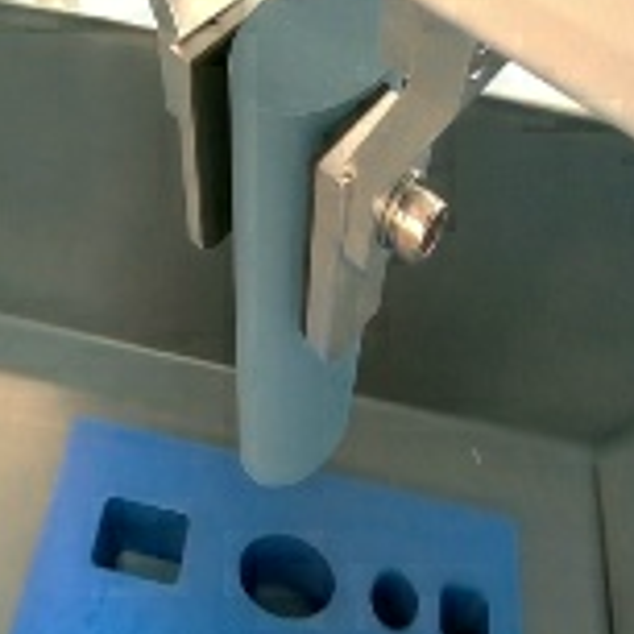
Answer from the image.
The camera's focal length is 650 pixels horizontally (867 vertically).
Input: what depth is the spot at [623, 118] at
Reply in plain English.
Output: The distance between the lens and the spot at [623, 118] is 7.0 cm.
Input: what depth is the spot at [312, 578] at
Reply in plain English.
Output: The distance between the lens and the spot at [312, 578] is 32.7 cm.
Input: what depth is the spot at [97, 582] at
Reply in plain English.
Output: The distance between the lens and the spot at [97, 582] is 28.9 cm.
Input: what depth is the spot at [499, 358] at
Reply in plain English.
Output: The distance between the lens and the spot at [499, 358] is 39.9 cm.
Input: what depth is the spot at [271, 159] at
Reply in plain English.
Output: The distance between the lens and the spot at [271, 159] is 12.5 cm.
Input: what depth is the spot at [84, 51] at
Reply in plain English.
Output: The distance between the lens and the spot at [84, 51] is 32.5 cm.
